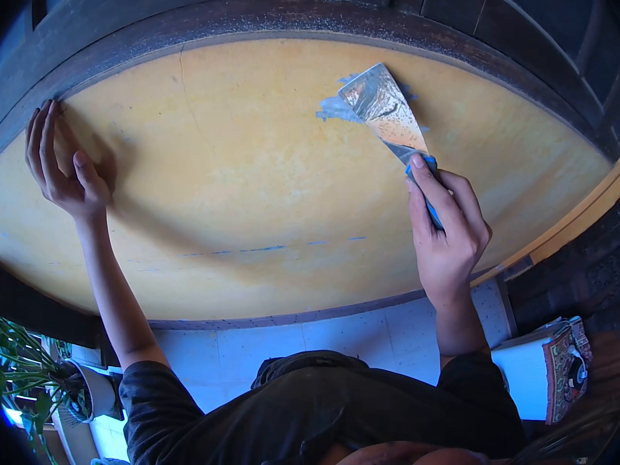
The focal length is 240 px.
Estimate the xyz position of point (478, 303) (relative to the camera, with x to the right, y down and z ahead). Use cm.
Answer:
(136.8, 59.7, 153.2)

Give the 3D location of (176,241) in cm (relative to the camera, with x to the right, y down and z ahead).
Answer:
(-23.1, 1.7, 36.8)

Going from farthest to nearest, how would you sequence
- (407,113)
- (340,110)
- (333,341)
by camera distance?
(333,341)
(340,110)
(407,113)

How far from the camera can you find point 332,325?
1.503 metres

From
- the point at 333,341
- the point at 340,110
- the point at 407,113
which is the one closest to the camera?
the point at 407,113

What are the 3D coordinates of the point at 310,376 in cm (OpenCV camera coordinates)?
(-0.1, 25.7, 36.9)

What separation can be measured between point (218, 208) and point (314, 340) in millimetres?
1389

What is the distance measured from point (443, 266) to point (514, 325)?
2.150 m

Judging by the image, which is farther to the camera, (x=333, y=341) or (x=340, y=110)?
(x=333, y=341)

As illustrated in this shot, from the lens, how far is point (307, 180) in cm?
28.6

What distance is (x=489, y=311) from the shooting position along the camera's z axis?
1.482 m

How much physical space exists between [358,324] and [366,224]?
130.2 cm

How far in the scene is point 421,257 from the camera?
22.2 cm

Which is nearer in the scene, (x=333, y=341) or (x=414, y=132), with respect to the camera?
(x=414, y=132)

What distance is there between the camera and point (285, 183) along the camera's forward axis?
0.286 m

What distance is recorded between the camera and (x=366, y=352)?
1.433 m

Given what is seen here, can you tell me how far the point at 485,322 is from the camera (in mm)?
1431

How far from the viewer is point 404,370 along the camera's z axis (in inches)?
55.43

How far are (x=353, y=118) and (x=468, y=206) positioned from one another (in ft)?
0.448

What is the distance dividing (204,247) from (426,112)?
15.98 inches

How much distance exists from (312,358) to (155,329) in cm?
159.4

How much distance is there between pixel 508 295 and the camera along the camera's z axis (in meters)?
1.515
